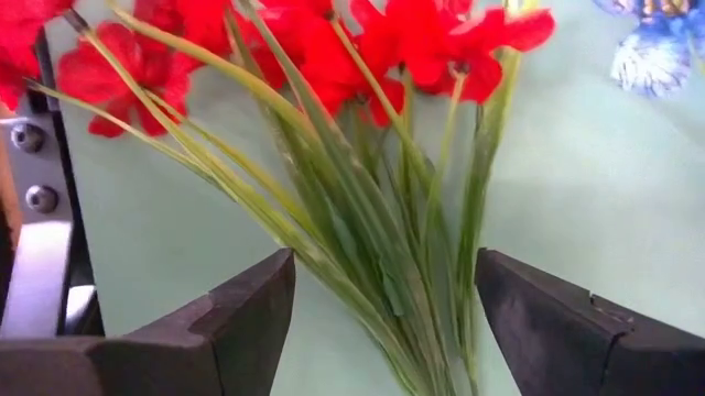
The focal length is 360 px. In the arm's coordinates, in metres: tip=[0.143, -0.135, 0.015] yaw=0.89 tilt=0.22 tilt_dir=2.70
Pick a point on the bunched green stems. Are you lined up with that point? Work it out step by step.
Bunched green stems: at (380, 264)
Where the gripper would land: (387, 250)
Offset right in the picture ≈ -0.002 m
Offset up in the picture ≈ -0.005 m
Picture right, in the arm's axes = (cos(yaw), sin(yaw)) = (cos(0.89), sin(0.89)) = (0.629, 0.777)
Picture up, in the arm's axes = (-sin(yaw), cos(yaw)) = (-0.777, 0.629)
Move = offset right × picture right + offset up × picture up = -0.002 × (0.629, 0.777) + (-0.005) × (-0.777, 0.629) = (0.003, -0.005) m
New position = tip + move = (0.143, -0.135) + (0.003, -0.005) = (0.146, -0.140) m
Length of the move = √(0.003² + (-0.005)²) = 0.006 m
Lined up (within 0.02 m)? 0.006 < 0.02, so yes
